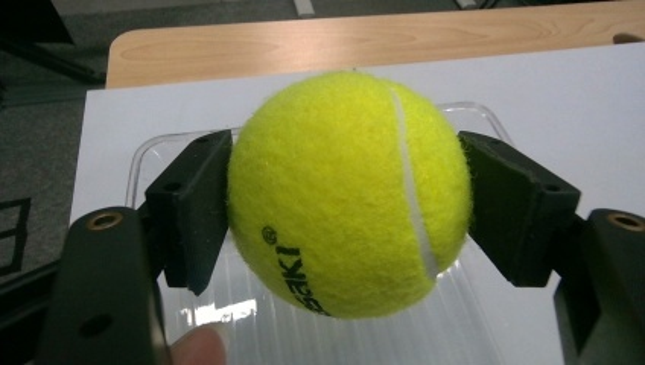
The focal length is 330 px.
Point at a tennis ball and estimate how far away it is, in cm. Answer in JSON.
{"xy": [350, 178], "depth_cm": 7.3}
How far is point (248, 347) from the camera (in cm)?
16.3
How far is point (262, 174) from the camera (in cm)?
8.1
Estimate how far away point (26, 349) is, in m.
0.065
